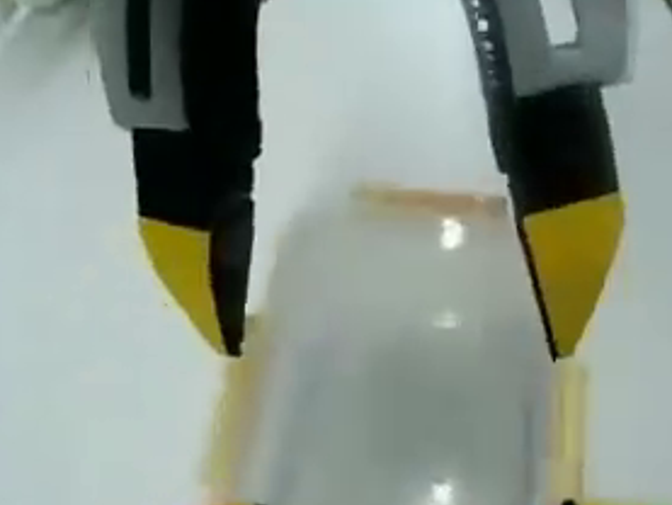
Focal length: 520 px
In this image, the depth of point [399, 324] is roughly 9.6in.
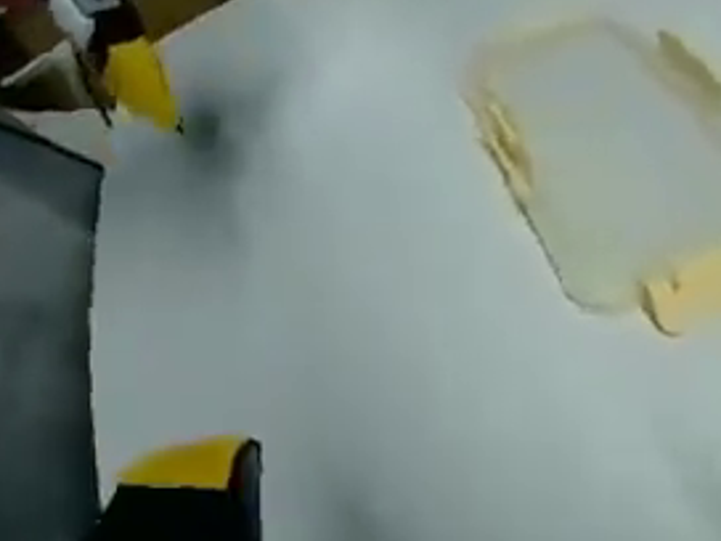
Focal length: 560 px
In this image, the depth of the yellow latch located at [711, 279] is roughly 7.0in.
